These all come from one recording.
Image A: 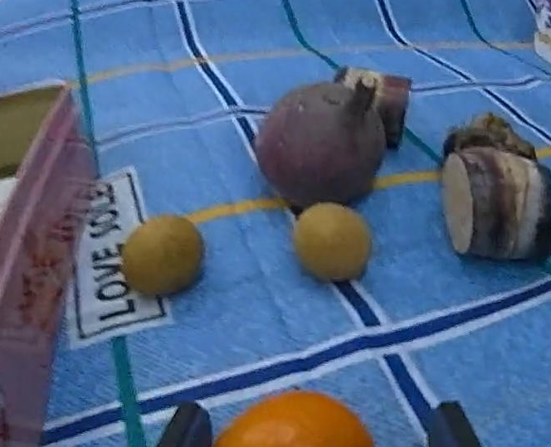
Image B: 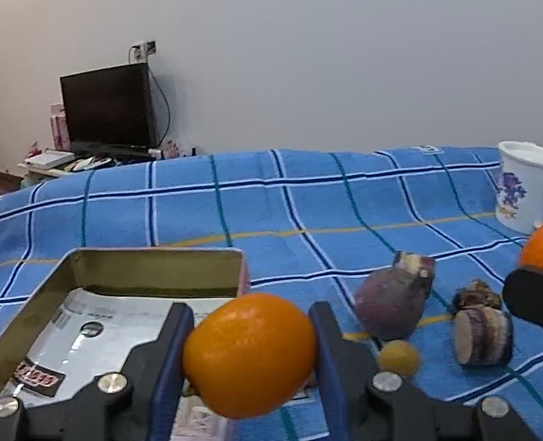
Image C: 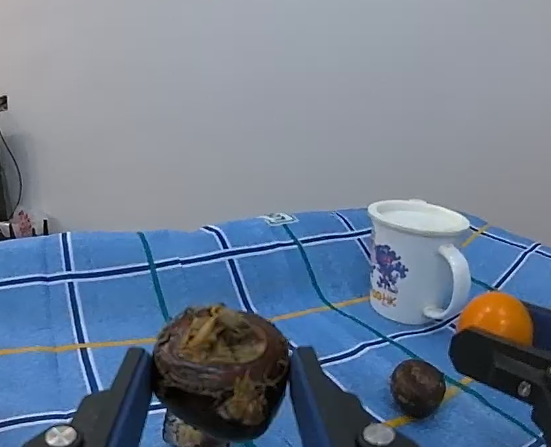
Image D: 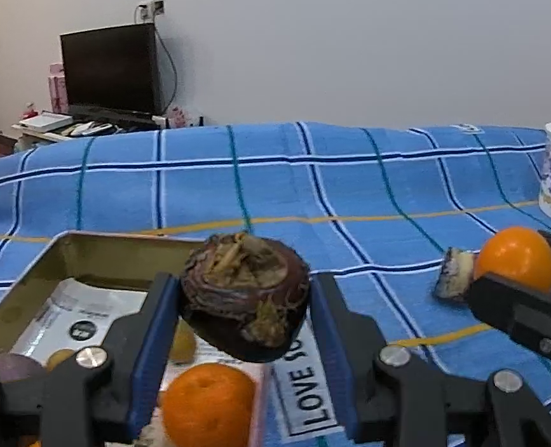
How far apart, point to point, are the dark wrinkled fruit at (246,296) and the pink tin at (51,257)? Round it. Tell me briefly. ~18 cm
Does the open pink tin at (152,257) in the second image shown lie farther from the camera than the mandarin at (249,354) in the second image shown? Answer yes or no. yes
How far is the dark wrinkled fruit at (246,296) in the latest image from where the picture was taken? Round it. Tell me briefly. About 11 cm.
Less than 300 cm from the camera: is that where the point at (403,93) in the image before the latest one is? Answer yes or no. yes
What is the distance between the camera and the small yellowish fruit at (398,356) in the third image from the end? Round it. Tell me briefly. Roughly 21 cm from the viewpoint.
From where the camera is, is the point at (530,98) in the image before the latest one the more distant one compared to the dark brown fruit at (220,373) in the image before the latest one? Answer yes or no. yes
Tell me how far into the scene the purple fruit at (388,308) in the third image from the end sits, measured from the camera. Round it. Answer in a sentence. The camera is 23 cm from the purple fruit at (388,308) in the third image from the end.
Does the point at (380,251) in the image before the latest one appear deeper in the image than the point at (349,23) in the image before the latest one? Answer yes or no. no
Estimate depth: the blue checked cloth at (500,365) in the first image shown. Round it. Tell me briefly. Close to 14 cm.
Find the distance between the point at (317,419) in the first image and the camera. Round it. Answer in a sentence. Its depth is about 9 cm.
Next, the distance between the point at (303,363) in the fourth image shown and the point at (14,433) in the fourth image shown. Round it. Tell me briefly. Just about 17 cm.
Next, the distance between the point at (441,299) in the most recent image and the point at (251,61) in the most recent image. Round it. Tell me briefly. Somewhere around 144 cm.
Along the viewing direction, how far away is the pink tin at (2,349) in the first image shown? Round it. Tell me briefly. Estimated at 12 cm.
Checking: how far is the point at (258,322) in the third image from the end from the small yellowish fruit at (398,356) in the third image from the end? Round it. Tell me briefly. Around 15 cm, point to point.
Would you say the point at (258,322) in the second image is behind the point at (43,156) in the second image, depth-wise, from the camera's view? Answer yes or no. no
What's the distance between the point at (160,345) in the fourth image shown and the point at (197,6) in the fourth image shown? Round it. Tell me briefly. Roughly 173 cm in a straight line.
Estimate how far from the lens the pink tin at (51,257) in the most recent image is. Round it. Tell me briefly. 23 cm from the camera.
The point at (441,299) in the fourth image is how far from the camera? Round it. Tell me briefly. About 26 cm.
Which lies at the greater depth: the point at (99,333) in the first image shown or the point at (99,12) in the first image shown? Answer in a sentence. That's the point at (99,12) in the first image shown.
